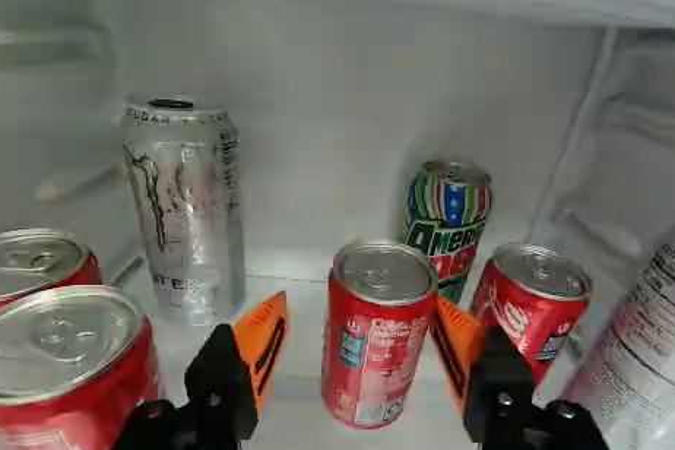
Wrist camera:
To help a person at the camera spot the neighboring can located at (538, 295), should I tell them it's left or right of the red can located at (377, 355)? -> right
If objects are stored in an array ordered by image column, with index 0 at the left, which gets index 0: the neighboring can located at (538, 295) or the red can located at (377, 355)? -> the red can
